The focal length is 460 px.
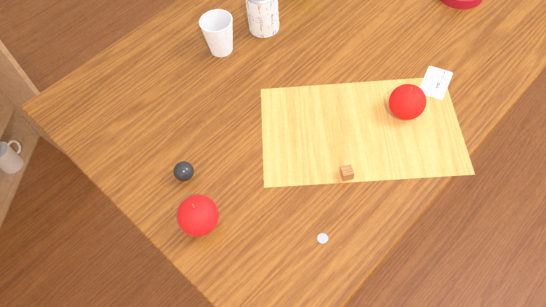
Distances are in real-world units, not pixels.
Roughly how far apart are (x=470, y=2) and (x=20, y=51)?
2.073m

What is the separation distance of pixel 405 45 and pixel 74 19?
1.902m

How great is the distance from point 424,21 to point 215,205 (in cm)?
68.7

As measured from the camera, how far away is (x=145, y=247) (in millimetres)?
1653

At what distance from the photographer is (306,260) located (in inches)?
31.68

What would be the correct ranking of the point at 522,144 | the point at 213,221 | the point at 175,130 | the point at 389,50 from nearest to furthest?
the point at 213,221 → the point at 175,130 → the point at 389,50 → the point at 522,144

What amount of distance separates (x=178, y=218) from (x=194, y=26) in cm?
55.4

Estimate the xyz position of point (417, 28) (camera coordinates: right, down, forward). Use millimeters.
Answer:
(346, -298, 1097)

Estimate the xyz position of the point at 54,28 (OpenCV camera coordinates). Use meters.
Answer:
(-1.118, -0.639, 2.333)

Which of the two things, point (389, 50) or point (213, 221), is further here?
point (389, 50)

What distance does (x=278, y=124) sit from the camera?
96.8cm

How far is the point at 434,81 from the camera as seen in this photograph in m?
1.004

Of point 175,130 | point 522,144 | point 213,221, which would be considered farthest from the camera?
point 522,144

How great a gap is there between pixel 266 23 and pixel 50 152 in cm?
128.0

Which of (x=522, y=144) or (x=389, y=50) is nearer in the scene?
(x=389, y=50)

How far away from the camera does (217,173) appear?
91.3 centimetres

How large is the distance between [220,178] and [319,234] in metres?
0.225

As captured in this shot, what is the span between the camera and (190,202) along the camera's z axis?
31.67 inches

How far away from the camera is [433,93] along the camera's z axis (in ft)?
3.234

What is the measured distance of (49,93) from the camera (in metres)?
1.056

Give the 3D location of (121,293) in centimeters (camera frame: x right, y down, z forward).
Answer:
(-52.2, 48.0, 156.8)

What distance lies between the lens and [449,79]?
1005 millimetres

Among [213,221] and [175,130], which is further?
[175,130]
